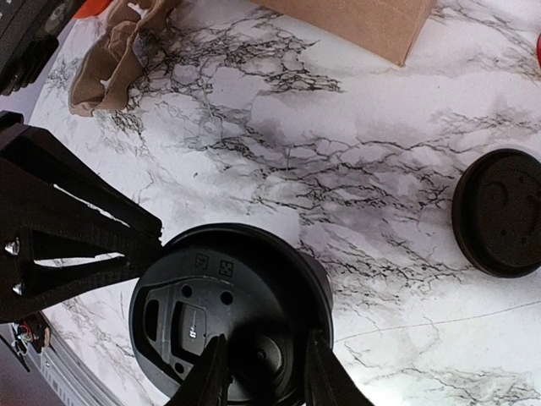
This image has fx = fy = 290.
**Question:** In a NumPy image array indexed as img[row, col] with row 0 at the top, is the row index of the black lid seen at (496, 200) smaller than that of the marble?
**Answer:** No.

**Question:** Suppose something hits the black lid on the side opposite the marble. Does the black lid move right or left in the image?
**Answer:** Left.

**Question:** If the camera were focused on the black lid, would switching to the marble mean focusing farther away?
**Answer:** Yes.

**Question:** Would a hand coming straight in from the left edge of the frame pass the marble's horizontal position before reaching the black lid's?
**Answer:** Yes.

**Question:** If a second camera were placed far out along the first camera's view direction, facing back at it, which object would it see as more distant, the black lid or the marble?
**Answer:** The black lid.

